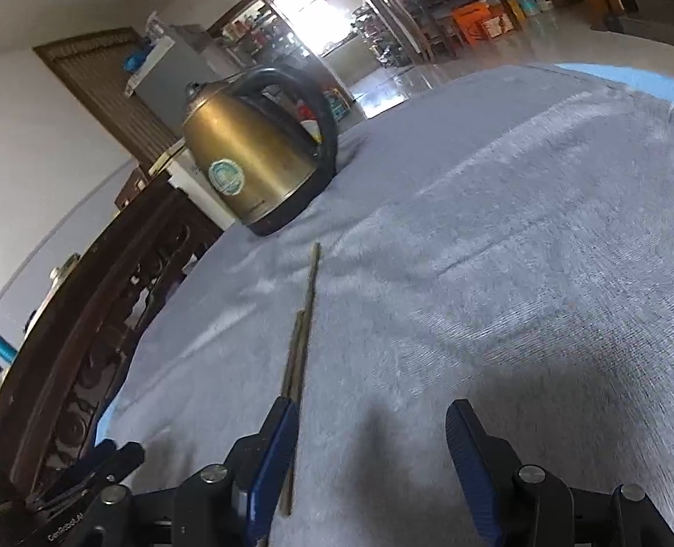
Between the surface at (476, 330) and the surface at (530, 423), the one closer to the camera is the surface at (530, 423).
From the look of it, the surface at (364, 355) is 20.7 cm from the camera.
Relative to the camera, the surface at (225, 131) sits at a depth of 40.5 cm.
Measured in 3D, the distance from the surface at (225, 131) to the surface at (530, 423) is 43.1 cm.
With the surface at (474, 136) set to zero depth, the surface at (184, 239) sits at 57.1 cm.
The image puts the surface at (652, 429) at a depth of 8.0 cm.
